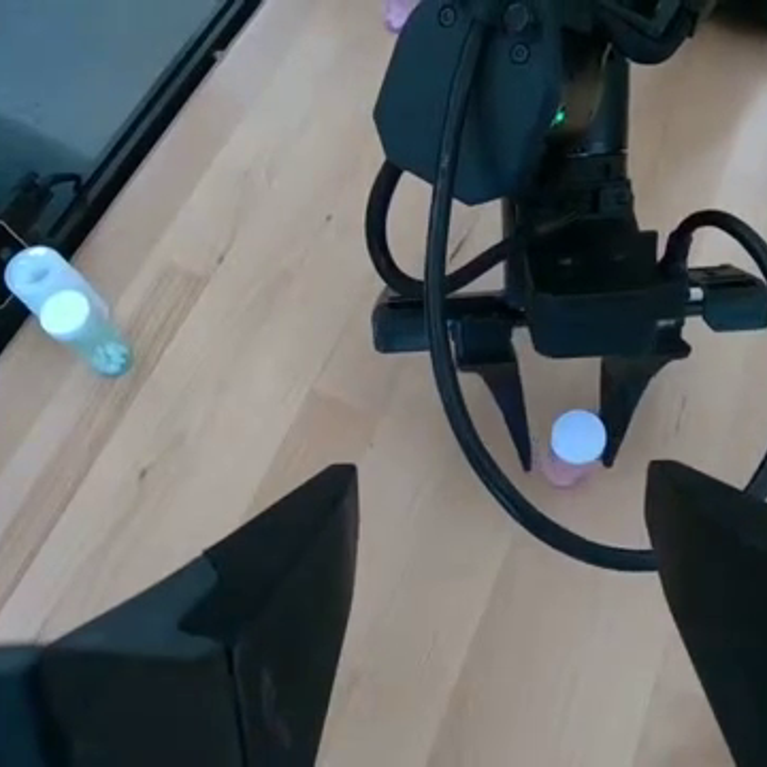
If the gripper moved sideways into the white cap at (580, 429), which side of the gripper, right or left, would trail behind the contact, as the camera sees it? -> Left.
If a laser dot intended for the small whitish white-capped bottle at (45, 280) fell on the white cap at (580, 429), would the dot be off to the right or left of where it should be? -> Right.
For a loop over y counting down from height-1 in top-left-origin pixel coordinates, which is reached first, the white cap at (580, 429) or the small whitish white-capped bottle at (45, 280)? -> The white cap.
